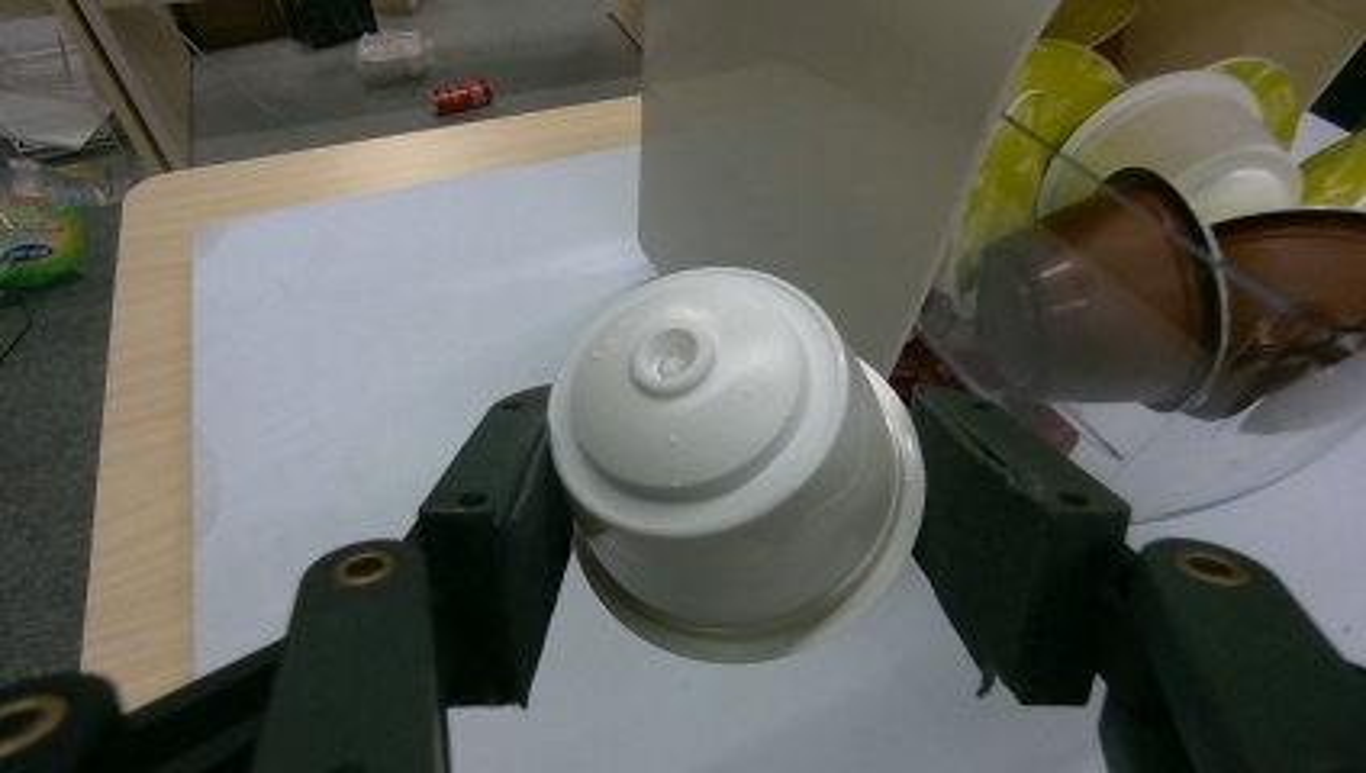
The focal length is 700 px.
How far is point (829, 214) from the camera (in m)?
0.185
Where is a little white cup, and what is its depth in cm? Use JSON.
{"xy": [736, 452], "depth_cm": 7.4}
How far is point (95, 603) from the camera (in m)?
0.240
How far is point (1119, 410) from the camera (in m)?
0.143
